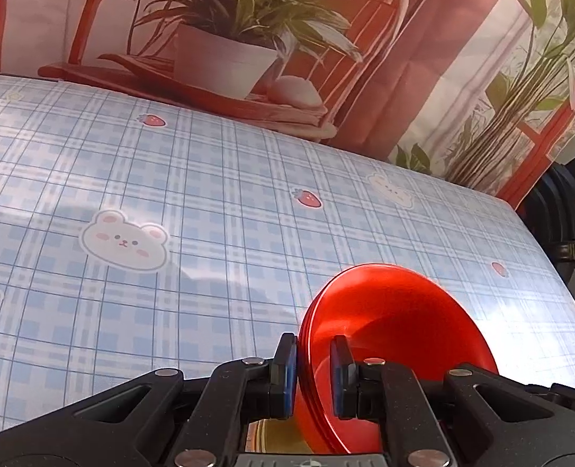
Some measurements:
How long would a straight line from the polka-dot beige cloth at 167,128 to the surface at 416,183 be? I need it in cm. polka-dot beige cloth not found
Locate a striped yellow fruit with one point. striped yellow fruit not found
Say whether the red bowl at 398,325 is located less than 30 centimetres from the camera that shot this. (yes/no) yes
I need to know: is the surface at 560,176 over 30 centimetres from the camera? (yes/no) yes
